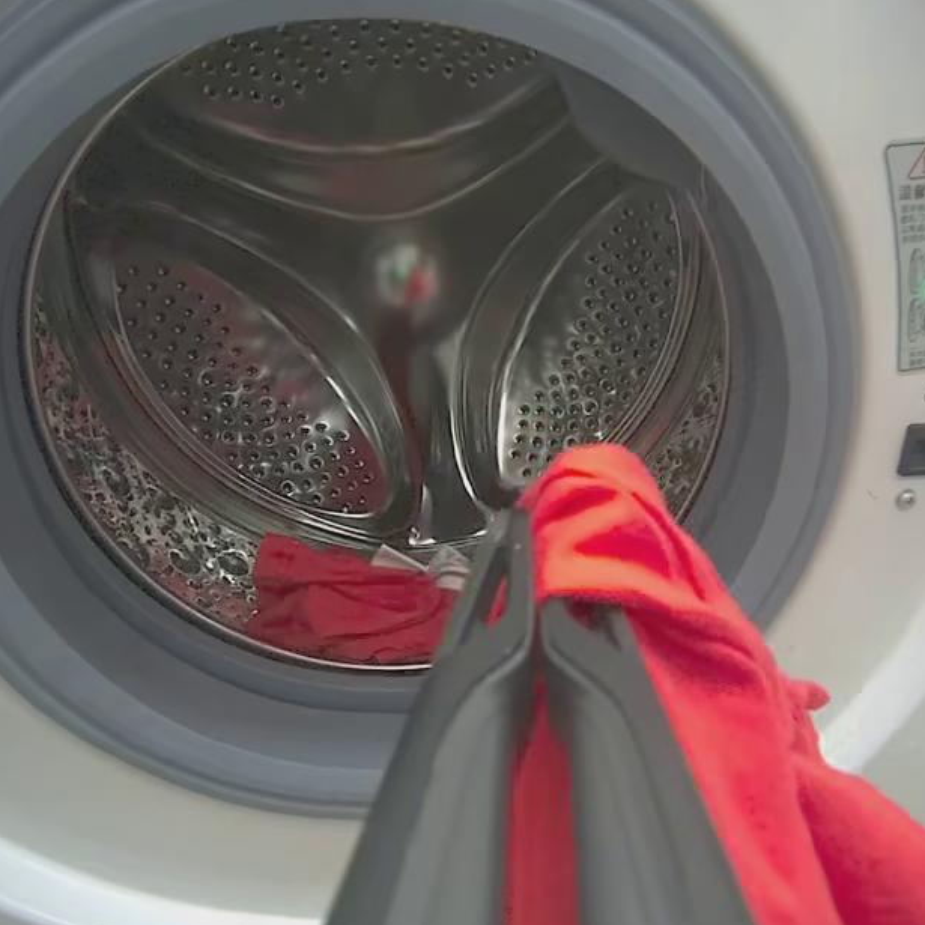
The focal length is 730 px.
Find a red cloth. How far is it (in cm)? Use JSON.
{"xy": [348, 609], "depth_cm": 36.2}
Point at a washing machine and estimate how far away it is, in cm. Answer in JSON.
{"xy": [160, 208], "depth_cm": 51.1}
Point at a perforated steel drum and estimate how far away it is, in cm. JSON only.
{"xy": [375, 298], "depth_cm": 55.6}
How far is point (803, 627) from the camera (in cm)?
29.7
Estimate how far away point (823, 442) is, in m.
0.258
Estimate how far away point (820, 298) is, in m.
0.234
